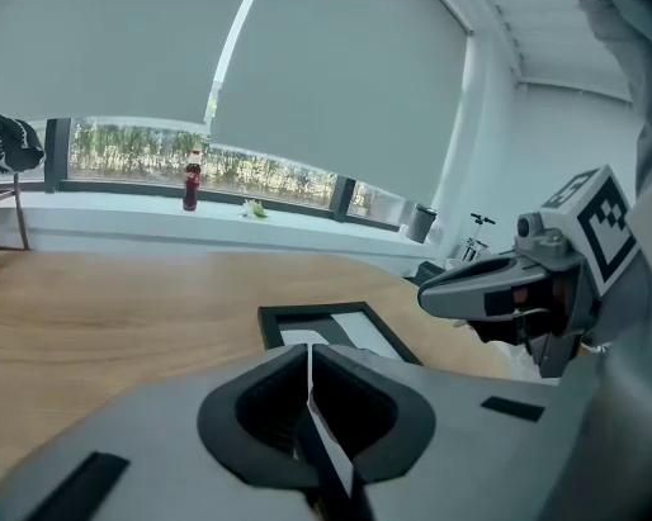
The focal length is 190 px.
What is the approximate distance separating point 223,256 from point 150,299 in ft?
0.487

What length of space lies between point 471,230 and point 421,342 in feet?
7.893

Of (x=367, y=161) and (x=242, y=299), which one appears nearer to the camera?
(x=242, y=299)

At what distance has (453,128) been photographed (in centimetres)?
146.2

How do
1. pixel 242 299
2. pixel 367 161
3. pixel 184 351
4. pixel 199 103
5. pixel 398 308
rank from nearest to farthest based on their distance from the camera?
pixel 184 351, pixel 242 299, pixel 398 308, pixel 199 103, pixel 367 161

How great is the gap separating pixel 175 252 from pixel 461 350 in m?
0.975

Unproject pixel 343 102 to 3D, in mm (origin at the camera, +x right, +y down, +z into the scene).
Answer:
(117, -924, 926)

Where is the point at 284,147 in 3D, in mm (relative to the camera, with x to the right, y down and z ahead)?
(-212, -603, 913)

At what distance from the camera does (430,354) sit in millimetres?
213

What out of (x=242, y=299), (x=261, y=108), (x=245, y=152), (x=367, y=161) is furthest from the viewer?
(x=367, y=161)

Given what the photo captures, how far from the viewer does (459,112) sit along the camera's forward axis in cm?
140.7

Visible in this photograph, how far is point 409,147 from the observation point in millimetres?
1305

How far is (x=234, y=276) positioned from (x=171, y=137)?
3.531 ft

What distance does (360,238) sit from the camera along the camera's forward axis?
1157 millimetres

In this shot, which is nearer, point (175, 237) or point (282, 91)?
point (175, 237)

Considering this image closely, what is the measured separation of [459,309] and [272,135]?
3.475 ft

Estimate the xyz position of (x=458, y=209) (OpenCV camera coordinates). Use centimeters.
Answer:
(130.8, -48.3, 167.3)

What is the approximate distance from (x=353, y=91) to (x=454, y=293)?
1.300 meters

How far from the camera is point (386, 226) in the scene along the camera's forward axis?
167.3 cm

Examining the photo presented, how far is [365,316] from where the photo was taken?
0.844 feet

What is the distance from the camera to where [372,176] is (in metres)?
1.266

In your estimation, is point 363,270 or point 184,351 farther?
point 363,270

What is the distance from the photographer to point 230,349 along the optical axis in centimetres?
15.0
